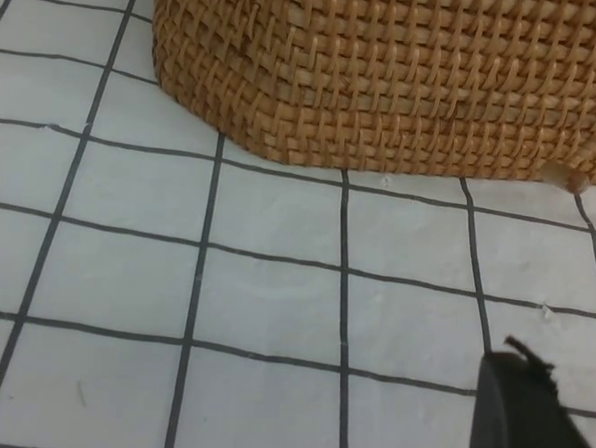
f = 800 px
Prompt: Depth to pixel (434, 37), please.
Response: 10.4 in

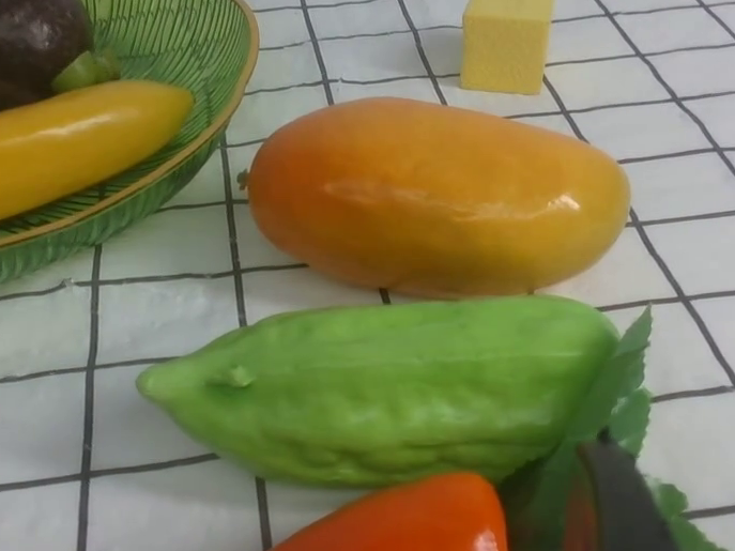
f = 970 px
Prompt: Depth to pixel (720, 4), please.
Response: 19.5 in

